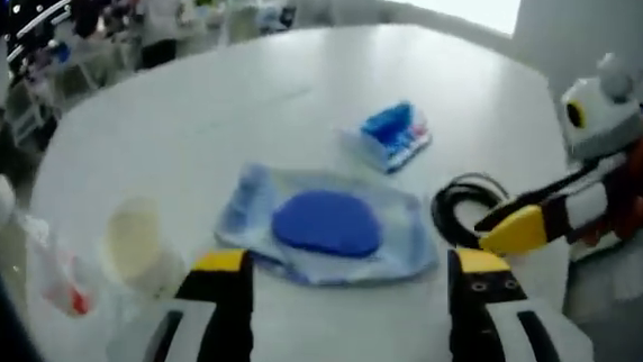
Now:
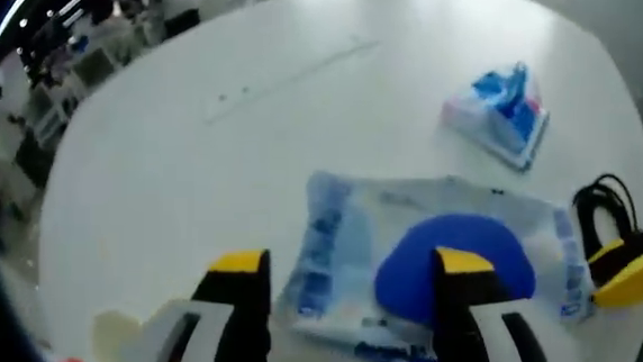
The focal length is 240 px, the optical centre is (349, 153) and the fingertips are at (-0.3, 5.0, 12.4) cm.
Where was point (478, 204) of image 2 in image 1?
[345, 187]
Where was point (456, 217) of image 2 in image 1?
[326, 193]
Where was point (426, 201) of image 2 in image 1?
[311, 183]
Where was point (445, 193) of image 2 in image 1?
[323, 179]
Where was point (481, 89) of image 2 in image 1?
[368, 121]
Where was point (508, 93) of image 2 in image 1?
[383, 122]
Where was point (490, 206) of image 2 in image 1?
[354, 189]
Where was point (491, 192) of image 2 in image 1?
[355, 181]
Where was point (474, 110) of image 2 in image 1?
[356, 134]
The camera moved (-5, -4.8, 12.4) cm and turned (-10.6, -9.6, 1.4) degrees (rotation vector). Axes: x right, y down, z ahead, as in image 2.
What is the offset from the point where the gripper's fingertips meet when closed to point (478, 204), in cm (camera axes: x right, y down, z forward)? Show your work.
Match in image 1: (345, 187)
Lens distortion: too large to triangulate
Depth by eye ≈ 15.1 cm
Right of the camera ≈ 9.2 cm
Down from the camera ≈ 3.6 cm
Offset = (right, down, depth) − fingertips = (9.2, 3.6, 15.1) − (-0.3, 5.0, 12.4) = (9.5, -1.4, 2.7) cm
Would the fingertips close on that exact spot? no
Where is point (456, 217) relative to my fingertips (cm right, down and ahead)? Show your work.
Match in image 1: (326, 193)
Lens distortion: too large to triangulate
Depth by eye ≈ 14.1 cm
Right of the camera ≈ 7.0 cm
Down from the camera ≈ 4.2 cm
Offset = (right, down, depth) − fingertips = (7.0, 4.2, 14.1) − (-0.3, 5.0, 12.4) = (7.3, -0.8, 1.7) cm
Would the fingertips close on that exact spot? no
